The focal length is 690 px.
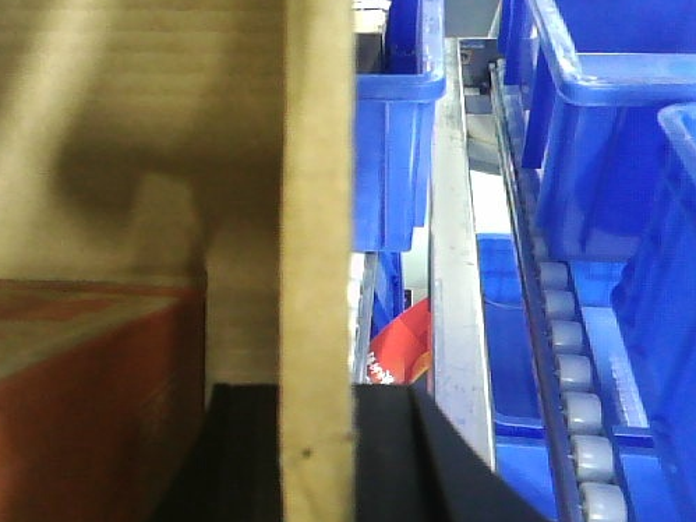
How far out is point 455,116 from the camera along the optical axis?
815 mm

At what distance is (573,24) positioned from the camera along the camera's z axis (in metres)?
0.903

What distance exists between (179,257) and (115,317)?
69 mm

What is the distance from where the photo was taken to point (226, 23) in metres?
0.242

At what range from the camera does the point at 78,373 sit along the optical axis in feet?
0.510

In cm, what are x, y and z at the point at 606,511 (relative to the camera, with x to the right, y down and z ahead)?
(16.0, 15.6, 44.5)

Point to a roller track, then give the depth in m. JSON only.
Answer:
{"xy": [576, 409], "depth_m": 0.495}

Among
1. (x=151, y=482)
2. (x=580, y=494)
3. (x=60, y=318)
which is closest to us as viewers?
(x=60, y=318)

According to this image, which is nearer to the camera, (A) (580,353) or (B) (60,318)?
(B) (60,318)

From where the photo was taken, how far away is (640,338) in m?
0.500

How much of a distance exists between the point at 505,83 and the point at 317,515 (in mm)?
869

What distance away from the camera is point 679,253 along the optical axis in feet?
1.434

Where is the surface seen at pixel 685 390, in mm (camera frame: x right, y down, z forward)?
(200, 76, 424)

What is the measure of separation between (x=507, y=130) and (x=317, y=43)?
0.763m

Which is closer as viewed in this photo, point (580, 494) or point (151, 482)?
point (151, 482)

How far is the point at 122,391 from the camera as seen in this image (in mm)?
182

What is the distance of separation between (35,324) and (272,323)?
0.107m

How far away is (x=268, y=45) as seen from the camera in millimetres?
247
